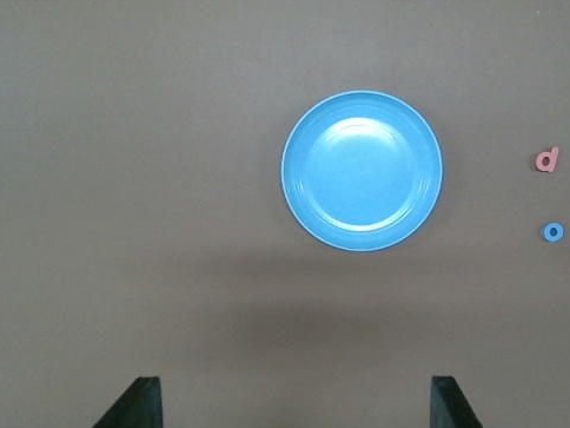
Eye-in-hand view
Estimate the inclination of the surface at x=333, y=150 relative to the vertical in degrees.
89
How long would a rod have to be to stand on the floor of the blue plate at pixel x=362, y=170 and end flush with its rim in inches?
0.7
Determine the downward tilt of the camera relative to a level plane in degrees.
81
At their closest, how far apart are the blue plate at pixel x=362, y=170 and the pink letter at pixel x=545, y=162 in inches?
5.0
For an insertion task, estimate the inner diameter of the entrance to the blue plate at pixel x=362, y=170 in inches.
7.3
